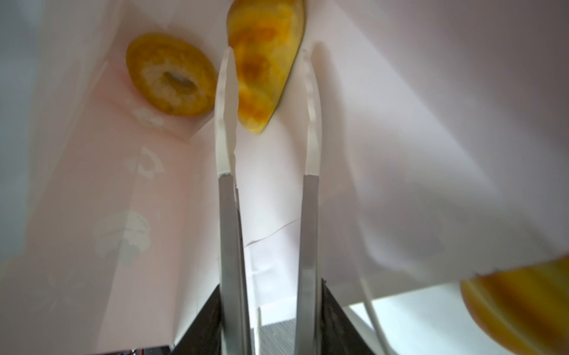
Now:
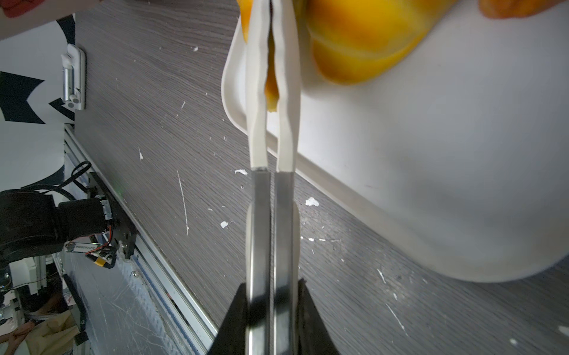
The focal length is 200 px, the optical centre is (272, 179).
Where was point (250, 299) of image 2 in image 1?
moved
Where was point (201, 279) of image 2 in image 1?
out of view
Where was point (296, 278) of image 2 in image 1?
moved
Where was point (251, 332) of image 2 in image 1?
moved
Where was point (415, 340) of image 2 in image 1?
out of view
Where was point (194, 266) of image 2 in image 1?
out of view
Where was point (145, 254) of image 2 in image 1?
out of view
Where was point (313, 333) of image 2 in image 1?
on the gripper
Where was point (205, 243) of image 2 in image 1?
out of view
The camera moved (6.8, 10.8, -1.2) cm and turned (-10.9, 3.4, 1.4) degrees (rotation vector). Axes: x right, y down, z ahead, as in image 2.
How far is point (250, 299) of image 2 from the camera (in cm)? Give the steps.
Match in image 1: it moved, so can't triangulate
Estimated depth ≈ 7.1 cm
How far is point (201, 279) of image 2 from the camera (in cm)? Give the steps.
Match in image 1: out of view, so can't triangulate
Estimated depth ≈ 24.7 cm
